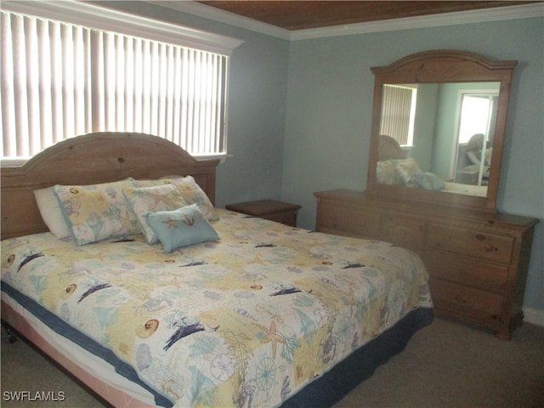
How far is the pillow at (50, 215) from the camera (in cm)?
284.6
